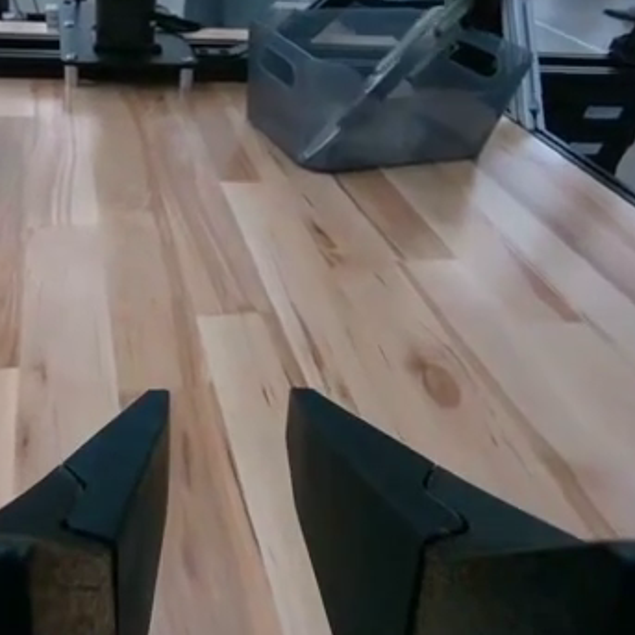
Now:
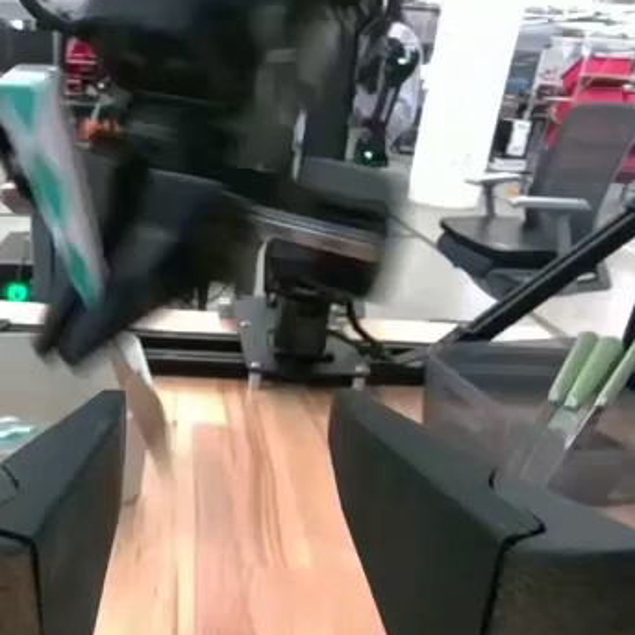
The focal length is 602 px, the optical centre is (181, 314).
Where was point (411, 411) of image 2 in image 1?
[239, 105]
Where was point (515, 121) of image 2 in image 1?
out of view
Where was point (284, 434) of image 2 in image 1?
[97, 121]
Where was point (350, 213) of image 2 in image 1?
moved
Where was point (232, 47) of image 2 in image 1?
moved
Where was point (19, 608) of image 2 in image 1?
on the gripper
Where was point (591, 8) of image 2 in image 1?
out of view
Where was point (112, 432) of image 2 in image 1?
on the gripper
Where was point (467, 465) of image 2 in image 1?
on the gripper
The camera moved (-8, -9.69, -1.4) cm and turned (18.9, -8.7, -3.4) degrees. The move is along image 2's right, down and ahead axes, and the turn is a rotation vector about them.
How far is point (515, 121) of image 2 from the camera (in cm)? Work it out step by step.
Match in image 1: out of view, so can't triangulate
Depth ≈ 503.2 cm
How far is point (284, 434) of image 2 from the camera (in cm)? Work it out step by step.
Match in image 1: (97, 121)
Lens distortion: small
With the camera's turn undone = (97, 121) rotated by (-18.9, 8.7, 3.4) degrees = (197, 325)
Parallax in y = 325 - 434 = -109 px
Pixels from centre = 325 - 314 = 11 px
Depth = (focal length * move down - pixels from centre * move ahead) / parallax = (602 * (-9.69) - 11 * (-1.4)) / (-109) = (-5833.38 - (-15.4)) / (-109) = -5817.98 / (-109) = 53.4 cm
